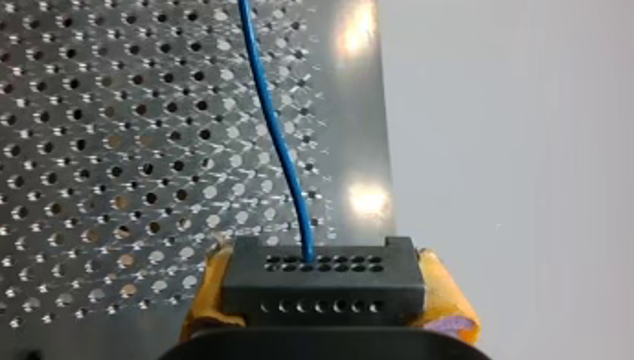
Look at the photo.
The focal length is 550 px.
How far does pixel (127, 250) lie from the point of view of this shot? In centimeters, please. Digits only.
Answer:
36.8
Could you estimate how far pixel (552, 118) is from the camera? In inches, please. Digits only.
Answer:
43.0
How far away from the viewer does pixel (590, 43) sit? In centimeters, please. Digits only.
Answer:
111.9
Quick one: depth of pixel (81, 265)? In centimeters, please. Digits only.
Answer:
36.2
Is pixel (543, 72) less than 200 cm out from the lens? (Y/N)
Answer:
Y
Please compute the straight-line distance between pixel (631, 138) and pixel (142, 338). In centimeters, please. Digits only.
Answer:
110.8
